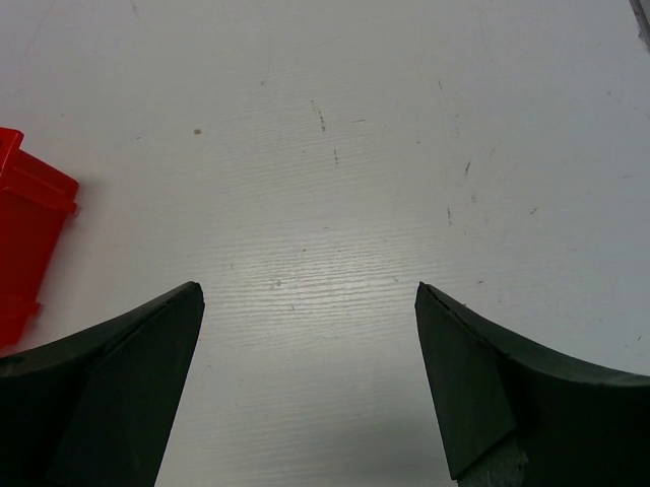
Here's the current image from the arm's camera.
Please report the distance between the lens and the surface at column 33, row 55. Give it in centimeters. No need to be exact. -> 40 centimeters
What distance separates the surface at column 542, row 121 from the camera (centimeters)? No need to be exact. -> 32 centimeters
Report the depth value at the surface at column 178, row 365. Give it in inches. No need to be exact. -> 5 inches
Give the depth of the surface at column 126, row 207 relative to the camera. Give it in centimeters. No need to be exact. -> 34 centimeters
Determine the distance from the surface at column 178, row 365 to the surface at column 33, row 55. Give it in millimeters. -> 434 millimeters
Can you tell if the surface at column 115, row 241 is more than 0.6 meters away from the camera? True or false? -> false
